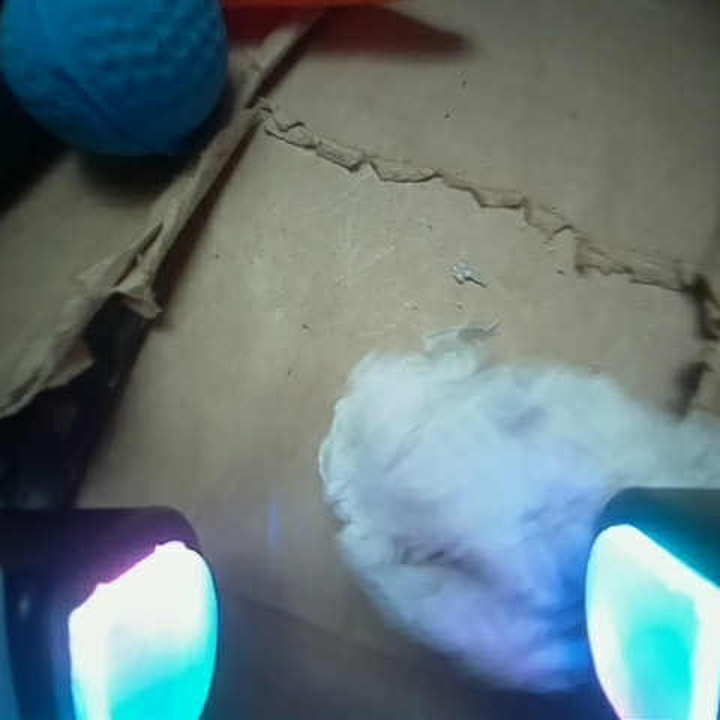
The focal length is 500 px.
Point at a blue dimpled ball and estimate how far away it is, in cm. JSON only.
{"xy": [120, 75], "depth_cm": 7.4}
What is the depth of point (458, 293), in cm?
9.7
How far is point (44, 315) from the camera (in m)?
0.09
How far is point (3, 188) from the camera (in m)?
0.10
